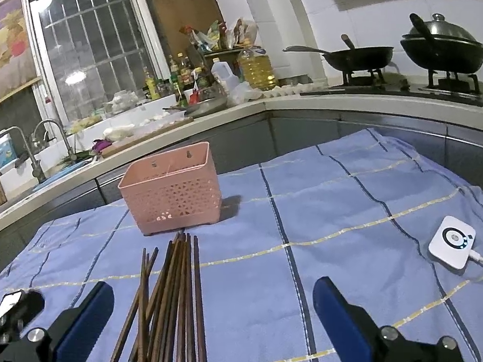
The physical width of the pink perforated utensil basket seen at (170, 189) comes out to 163 mm.
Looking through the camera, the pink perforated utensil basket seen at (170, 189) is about 398 mm away.
